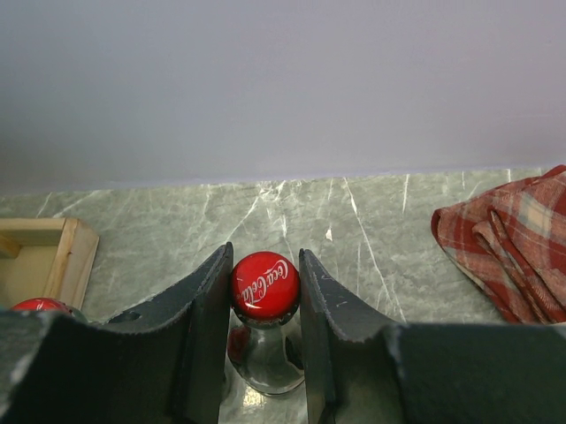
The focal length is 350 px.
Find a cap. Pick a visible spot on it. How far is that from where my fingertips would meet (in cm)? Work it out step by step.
Where the fingertips would meet: at (268, 255), depth ≈ 14.9 cm
Cap: at (266, 283), depth ≈ 12.8 cm
Forward = object depth - fingertip depth = 12.8 - 14.9 = -2.1 cm
Right of the fingertips ≈ 0.0 cm
Down from the fingertips ≈ 0.8 cm
Total distance = √(forward² + right² + down²) = √((-2.1)² + 0.0² + 0.8²) = 2.2 cm
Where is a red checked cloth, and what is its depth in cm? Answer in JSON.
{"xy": [504, 236], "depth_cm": 41.3}
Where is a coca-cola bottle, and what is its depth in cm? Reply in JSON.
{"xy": [262, 324], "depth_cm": 12.9}
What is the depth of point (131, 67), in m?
0.335
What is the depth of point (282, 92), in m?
0.368
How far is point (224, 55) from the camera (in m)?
0.328
